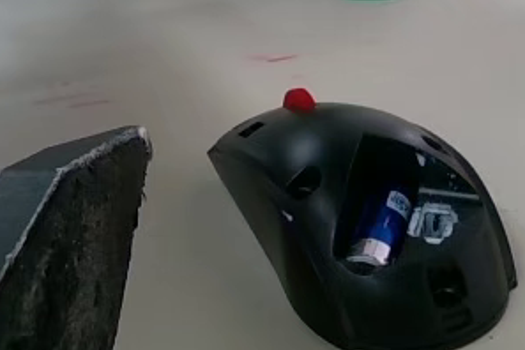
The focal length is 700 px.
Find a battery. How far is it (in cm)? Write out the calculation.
Location: (384, 223)
Edge pixels: (363, 222), (402, 237)
Apparent size = sqrt((402 - 363)**2 + (237 - 222)**2) = 42 px
Physical size ~ 1.1 cm
Depth = focal length * physical size / apparent size = 700 * 1.1 / 42 = 18.3 cm
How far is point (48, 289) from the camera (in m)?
0.068
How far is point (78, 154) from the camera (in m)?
0.081
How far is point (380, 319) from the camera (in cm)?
16.2
